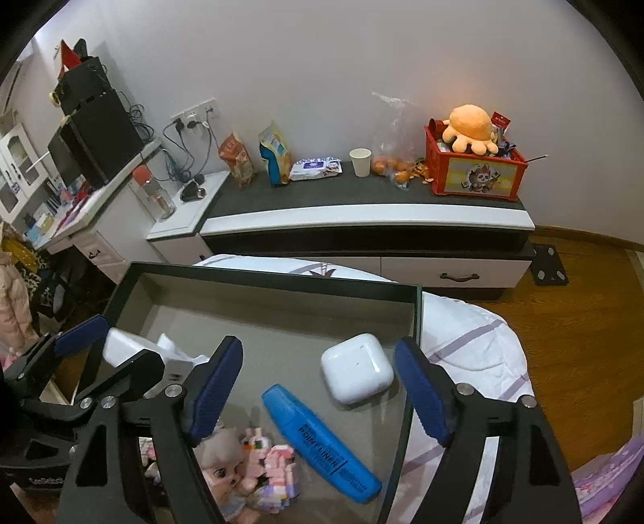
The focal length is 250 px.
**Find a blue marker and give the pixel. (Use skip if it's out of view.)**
(320, 441)

